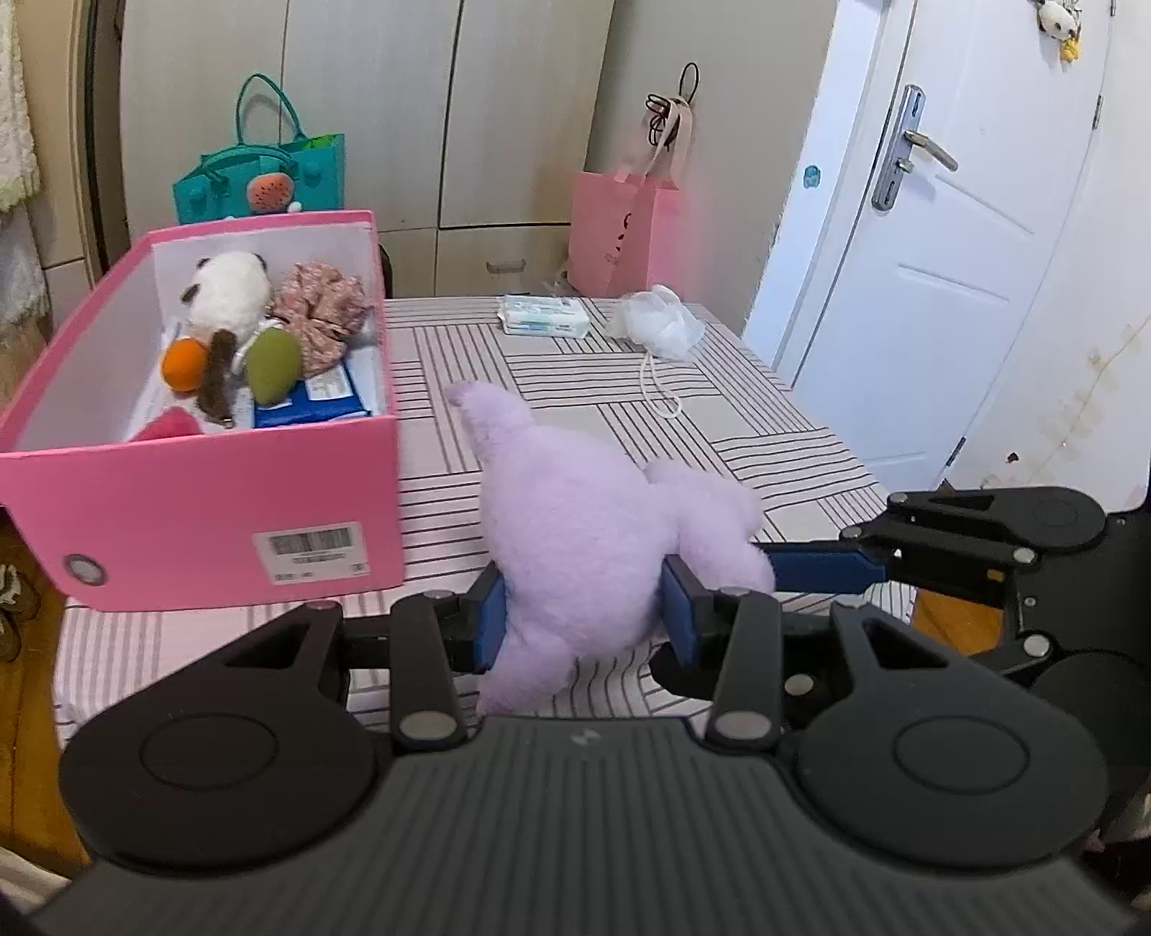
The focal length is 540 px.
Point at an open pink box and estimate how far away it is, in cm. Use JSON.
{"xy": [216, 505], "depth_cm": 18.0}
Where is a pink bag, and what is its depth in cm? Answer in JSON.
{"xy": [623, 231], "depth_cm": 96.6}
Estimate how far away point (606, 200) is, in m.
0.97
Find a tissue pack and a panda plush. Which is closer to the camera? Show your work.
Tissue pack: pixel (545, 316), depth ≈ 48.3 cm
Panda plush: pixel (227, 292), depth ≈ 31.5 cm
Depths: 31.5 < 48.3
Closer to the camera: panda plush
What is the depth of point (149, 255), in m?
0.31
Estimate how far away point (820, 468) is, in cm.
41.1
